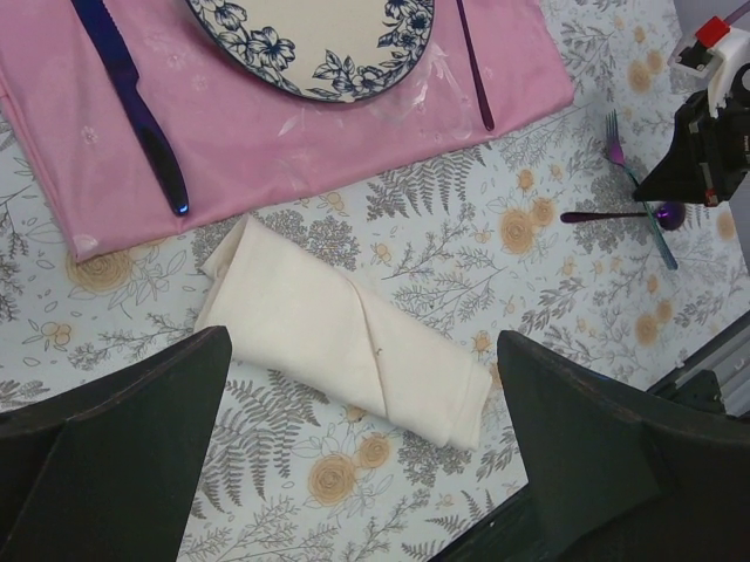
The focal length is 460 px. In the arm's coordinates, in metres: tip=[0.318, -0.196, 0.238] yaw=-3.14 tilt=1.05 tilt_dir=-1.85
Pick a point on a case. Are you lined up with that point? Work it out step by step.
Case: at (365, 353)
Going straight down, the gripper lands at: (248, 335)
Offset right in the picture: about 0.089 m
Offset up in the picture: about -0.012 m
Picture right, in the arm's axes = (cos(yaw), sin(yaw)) = (cos(-3.14), sin(-3.14)) = (-1.000, -0.002)
Picture up, in the arm's axes = (-sin(yaw), cos(yaw)) = (0.002, -1.000)
Move = offset right * picture right + offset up * picture up = 0.089 * (-1.000, -0.002) + (-0.012) * (0.002, -1.000) = (-0.089, 0.012) m
Target = tip + move = (0.318, -0.196) + (-0.089, 0.012) = (0.229, -0.184) m
Distance to move = sqrt((-0.089)^2 + 0.012^2) = 0.090 m
Lined up (within 0.02 m)? 0.090 >= 0.02, so no
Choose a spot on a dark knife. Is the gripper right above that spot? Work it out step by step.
Dark knife: at (142, 105)
Going straight down, the gripper lands at: (248, 335)
Offset right in the picture: about -0.075 m
Offset up in the picture: about 0.159 m
Picture right, in the arm's axes = (cos(yaw), sin(yaw)) = (cos(-3.14), sin(-3.14)) = (-1.000, -0.002)
Picture up, in the arm's axes = (-sin(yaw), cos(yaw)) = (0.002, -1.000)
Move = offset right * picture right + offset up * picture up = -0.075 * (-1.000, -0.002) + 0.159 * (0.002, -1.000) = (0.075, -0.159) m
Target = tip + move = (0.318, -0.196) + (0.075, -0.159) = (0.393, -0.355) m
Distance to move = sqrt(0.075^2 + (-0.159)^2) = 0.176 m
Lined up (within 0.02 m)? 0.176 >= 0.02, so no
